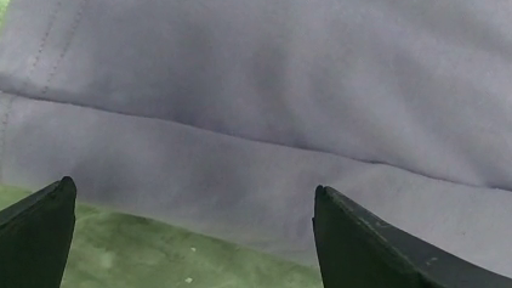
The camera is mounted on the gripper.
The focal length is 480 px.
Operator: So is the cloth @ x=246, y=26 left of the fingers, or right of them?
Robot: It's right for the cloth.
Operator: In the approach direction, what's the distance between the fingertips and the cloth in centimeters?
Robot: Approx. 4.4 cm.
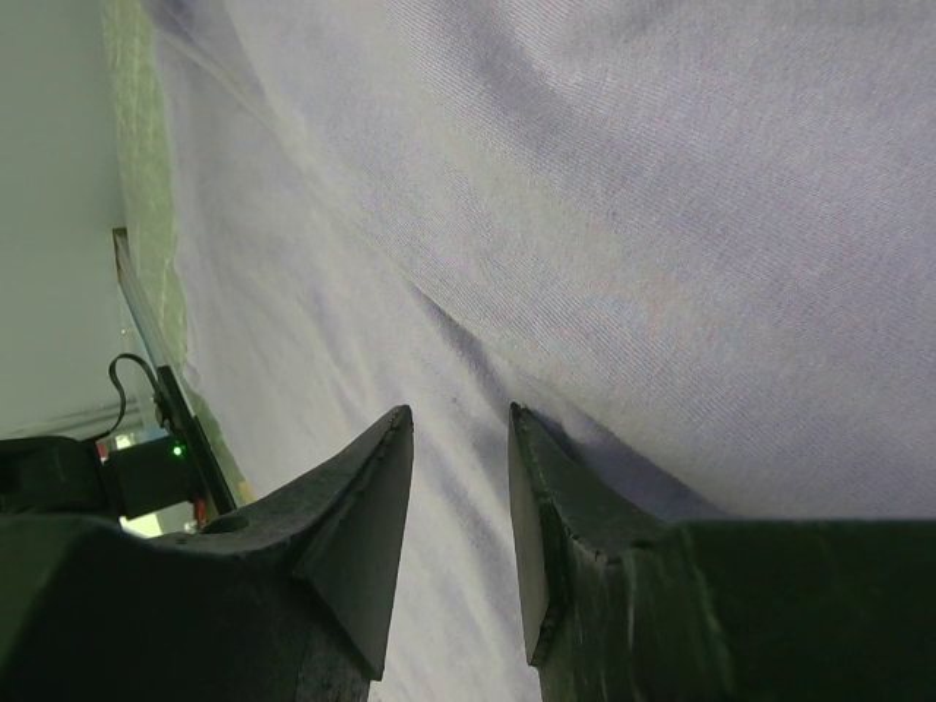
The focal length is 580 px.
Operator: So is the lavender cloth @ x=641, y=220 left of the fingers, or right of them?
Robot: It's right for the lavender cloth.
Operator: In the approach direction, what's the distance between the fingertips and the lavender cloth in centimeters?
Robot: Approx. 0.8 cm.
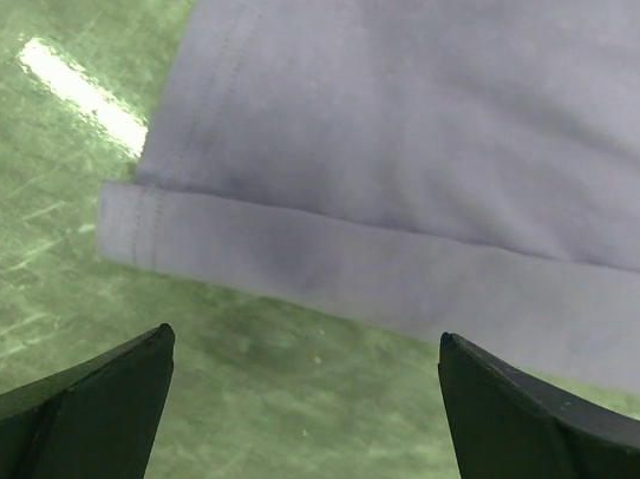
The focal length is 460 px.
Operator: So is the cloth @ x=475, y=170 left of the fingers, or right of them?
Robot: It's right for the cloth.
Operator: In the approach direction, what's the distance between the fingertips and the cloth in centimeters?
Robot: Approx. 7.1 cm.
